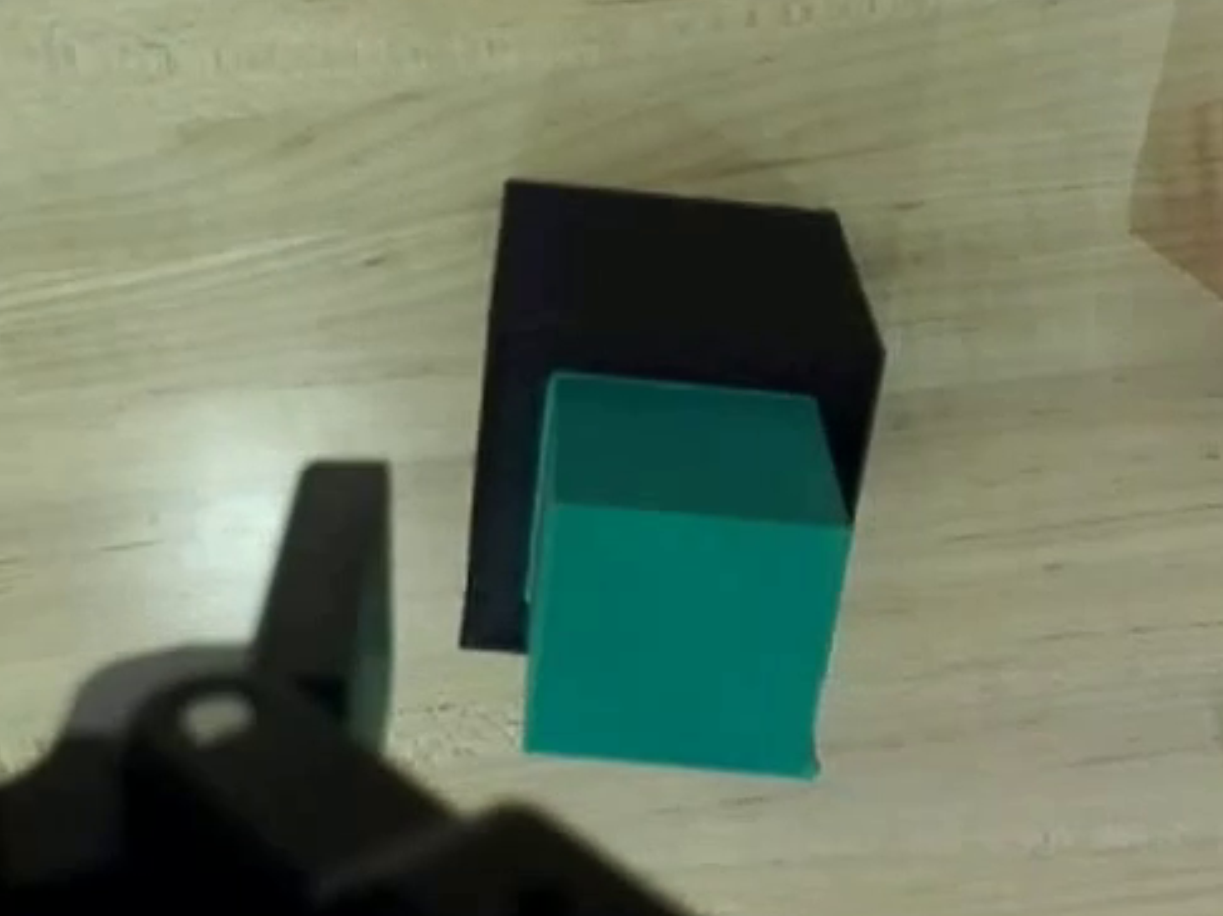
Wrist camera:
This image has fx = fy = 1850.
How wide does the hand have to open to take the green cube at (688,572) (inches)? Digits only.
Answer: 1.8
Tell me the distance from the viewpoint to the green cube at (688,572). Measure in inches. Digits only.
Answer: 10.6
